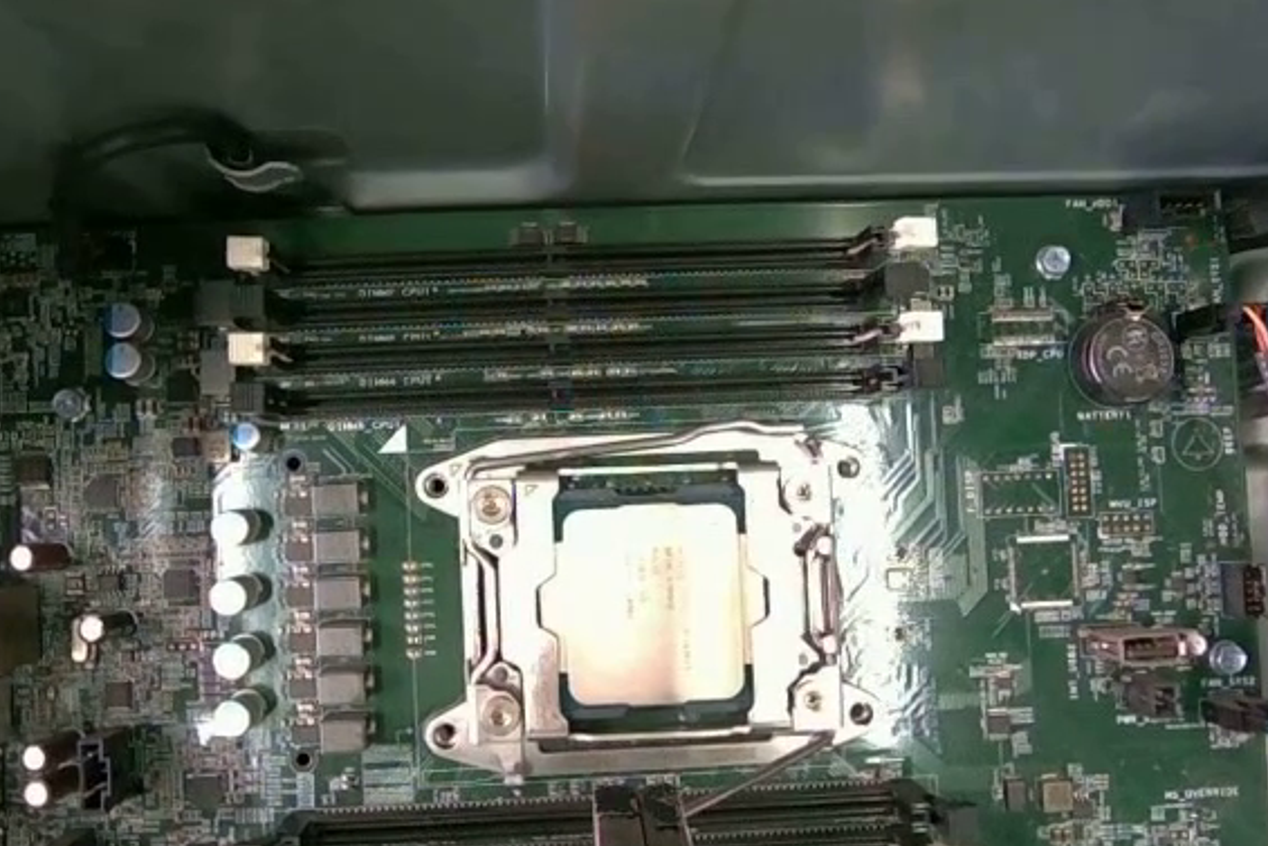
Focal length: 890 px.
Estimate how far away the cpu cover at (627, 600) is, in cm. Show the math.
Physical span ≈ 8.3 cm
Edges: (464, 608), (838, 591)
Apparent span = √((838 − 464)² + (608 − 591)²) = 374 px
Depth = focal length × physical span ÷ apparent span = 890 × 8.3 ÷ 374 = 19.8 cm
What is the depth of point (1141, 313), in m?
0.20
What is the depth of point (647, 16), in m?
0.13
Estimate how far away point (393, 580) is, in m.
0.20
